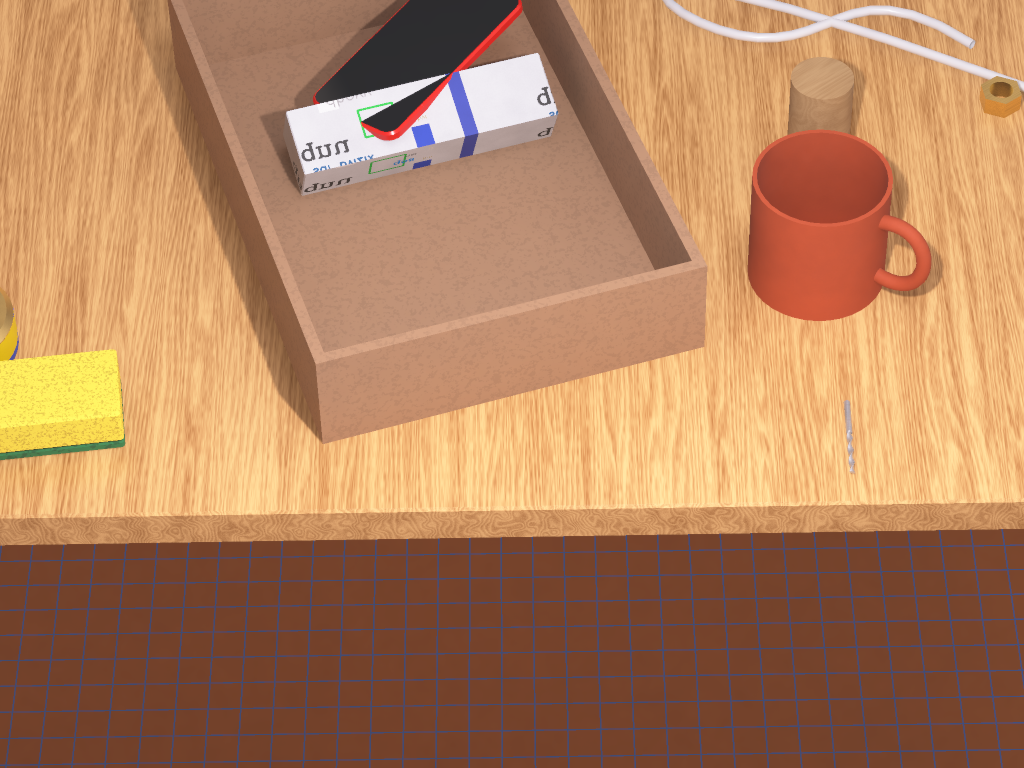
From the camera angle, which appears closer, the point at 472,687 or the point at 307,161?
the point at 307,161

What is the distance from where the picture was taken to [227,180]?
2.23 m

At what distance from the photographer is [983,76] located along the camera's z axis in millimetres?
2320

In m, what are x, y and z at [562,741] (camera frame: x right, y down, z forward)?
(0.046, 0.329, 3.021)

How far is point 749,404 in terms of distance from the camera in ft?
6.94

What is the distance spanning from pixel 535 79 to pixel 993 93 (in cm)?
32.6

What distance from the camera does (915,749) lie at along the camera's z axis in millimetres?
3008

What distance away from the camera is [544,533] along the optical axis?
6.820ft

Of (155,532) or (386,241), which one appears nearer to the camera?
(155,532)

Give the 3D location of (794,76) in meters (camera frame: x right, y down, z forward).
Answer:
(0.189, -0.205, 2.196)

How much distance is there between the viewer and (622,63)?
7.681 ft

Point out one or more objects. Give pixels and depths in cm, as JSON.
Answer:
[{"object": "mug", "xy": [827, 253], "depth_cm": 212.0}]

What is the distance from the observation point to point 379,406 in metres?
2.09

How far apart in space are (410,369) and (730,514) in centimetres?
22.1

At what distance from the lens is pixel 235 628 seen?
10.230 feet

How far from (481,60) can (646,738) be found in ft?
2.92

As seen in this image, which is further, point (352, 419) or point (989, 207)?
point (989, 207)

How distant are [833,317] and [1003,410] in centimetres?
13.2
